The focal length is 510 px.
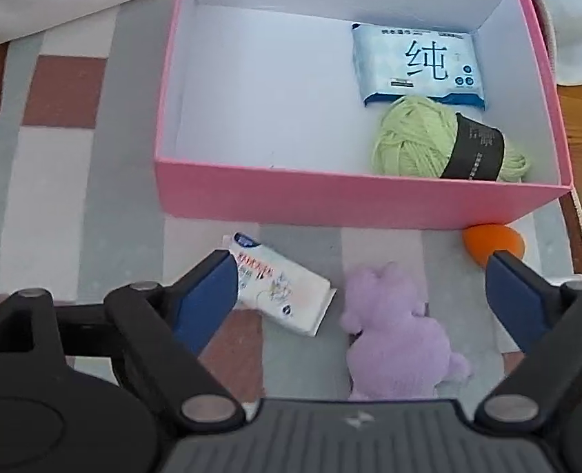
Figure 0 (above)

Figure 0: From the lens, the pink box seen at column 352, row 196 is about 0.330 metres away.
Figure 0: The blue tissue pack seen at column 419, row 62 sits 0.432 metres from the camera.
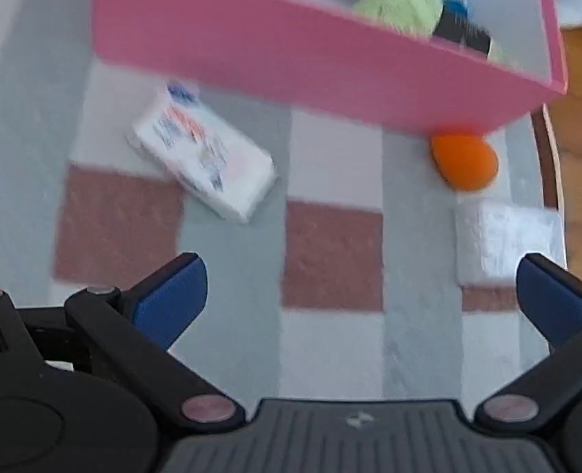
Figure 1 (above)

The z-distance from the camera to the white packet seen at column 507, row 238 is 0.339 metres.
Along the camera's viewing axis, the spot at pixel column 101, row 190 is 0.283 metres out.
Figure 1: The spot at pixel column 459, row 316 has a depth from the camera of 0.346 metres.
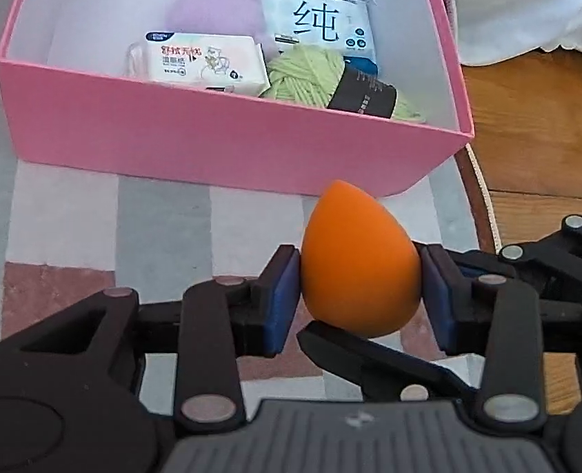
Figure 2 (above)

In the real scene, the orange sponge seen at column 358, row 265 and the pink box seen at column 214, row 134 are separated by 0.164 metres, point to point.
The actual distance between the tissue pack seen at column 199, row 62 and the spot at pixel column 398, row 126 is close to 0.133 metres.
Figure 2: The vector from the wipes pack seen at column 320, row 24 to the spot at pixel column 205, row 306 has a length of 0.368 metres.
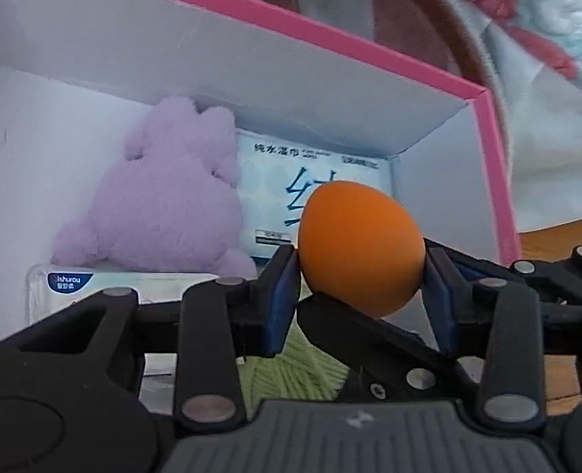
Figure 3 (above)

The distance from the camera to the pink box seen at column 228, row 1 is 0.208 metres.
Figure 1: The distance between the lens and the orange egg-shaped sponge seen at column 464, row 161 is 0.340 metres.
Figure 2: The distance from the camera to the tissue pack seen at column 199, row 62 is 0.313 metres.
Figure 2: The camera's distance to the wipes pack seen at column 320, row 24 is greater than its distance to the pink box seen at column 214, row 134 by 0.125 metres.
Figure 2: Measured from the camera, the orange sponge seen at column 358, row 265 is 0.145 metres away.
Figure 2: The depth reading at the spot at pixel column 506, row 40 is 0.478 metres.
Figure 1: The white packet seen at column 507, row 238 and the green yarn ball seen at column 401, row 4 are 0.178 metres apart.
